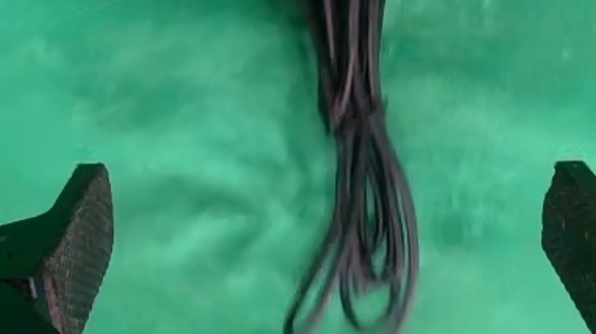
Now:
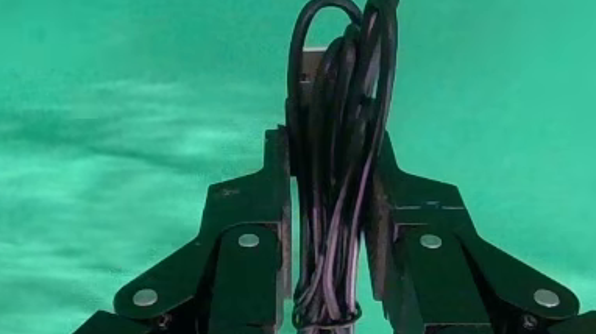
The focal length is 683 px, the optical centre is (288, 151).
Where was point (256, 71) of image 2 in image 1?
out of view
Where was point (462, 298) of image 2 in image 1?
on the gripper
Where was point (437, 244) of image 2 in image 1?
on the gripper
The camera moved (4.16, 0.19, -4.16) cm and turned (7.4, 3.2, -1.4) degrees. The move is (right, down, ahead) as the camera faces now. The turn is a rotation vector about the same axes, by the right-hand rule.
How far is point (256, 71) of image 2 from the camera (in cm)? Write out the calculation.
In image 1: out of view, so can't triangulate
Estimated depth ≈ 21.7 cm
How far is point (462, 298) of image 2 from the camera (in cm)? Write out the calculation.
In image 1: it moves with the camera, so can't triangulate
Estimated depth ≈ 9.6 cm
